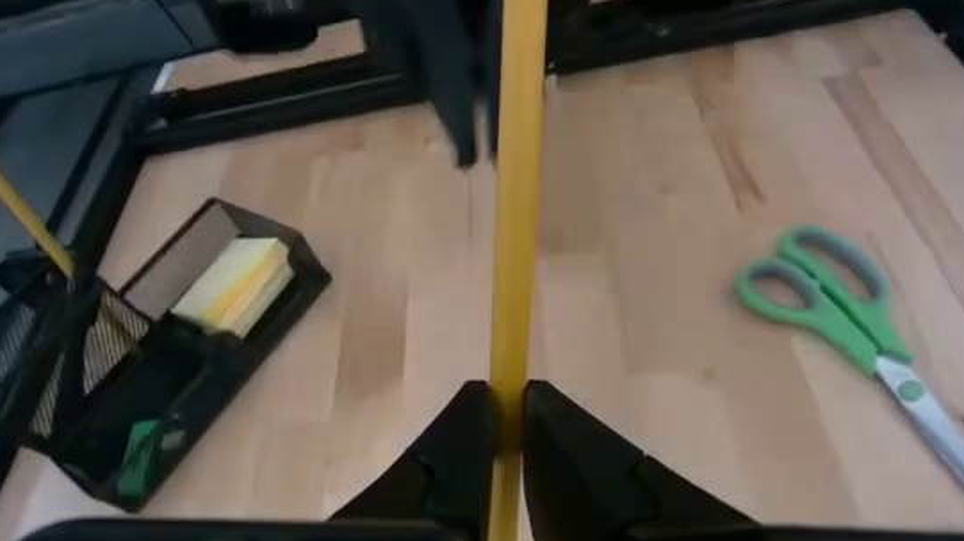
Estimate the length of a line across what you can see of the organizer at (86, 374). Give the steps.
Real size ≈ 20.8 cm
Edge pixels: (29, 445), (230, 205)
Size in pixels = √((230 − 29)² + (445 − 205)²) = 313 px
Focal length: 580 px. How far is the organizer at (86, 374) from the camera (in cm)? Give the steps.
Distance from the camera = focal length × real size ÷ size in pixels = 580 × 20.8 ÷ 313 = 38.5 cm
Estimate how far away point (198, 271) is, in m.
0.446
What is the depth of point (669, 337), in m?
0.352
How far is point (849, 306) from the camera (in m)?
0.325
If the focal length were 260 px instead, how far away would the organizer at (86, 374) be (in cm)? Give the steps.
Distance from the camera = focal length × real size ÷ size in pixels = 260 × 20.8 ÷ 313 = 17.3 cm
